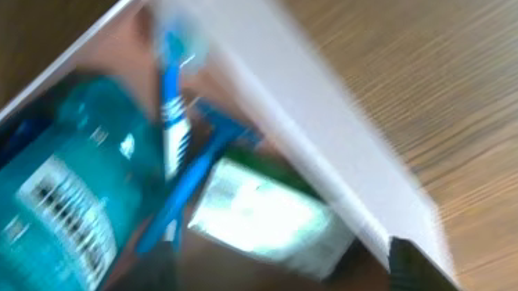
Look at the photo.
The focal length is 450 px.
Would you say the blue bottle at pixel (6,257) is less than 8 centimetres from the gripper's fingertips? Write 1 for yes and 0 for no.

0

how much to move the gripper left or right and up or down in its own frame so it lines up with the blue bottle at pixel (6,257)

8.9 centimetres left, 3.8 centimetres down

